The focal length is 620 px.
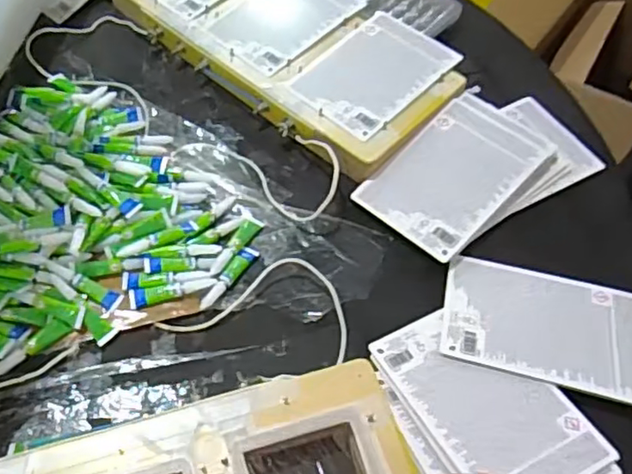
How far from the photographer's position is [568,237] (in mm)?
646

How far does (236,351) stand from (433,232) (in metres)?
0.220

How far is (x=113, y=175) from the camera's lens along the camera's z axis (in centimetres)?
59.8

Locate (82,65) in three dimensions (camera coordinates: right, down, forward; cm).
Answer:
(-28.8, -21.2, 72.8)

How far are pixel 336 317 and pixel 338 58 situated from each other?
0.299 m

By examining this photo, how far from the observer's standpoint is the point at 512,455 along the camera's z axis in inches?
19.79

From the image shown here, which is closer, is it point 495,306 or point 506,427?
point 506,427

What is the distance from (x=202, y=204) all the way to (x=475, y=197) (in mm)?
270

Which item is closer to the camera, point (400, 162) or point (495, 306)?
point (495, 306)

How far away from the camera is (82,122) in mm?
643

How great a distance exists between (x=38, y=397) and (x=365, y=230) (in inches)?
13.63

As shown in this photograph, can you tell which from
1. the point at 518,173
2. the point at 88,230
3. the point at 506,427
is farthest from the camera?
the point at 518,173

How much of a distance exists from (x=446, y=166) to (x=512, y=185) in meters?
0.064

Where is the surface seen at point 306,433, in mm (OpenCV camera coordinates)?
(-9, 155, 488)

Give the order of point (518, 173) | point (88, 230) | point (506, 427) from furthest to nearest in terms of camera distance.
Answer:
1. point (518, 173)
2. point (88, 230)
3. point (506, 427)

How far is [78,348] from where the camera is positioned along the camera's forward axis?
533 millimetres

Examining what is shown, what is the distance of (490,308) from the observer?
584 mm

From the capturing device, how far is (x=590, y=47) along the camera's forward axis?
4.765ft

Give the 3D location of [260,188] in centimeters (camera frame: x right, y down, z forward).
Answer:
(-6.0, -5.1, 64.6)

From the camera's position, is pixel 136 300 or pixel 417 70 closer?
pixel 136 300

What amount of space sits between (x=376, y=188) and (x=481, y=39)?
282mm

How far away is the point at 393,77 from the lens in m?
0.684

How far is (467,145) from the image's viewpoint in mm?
665
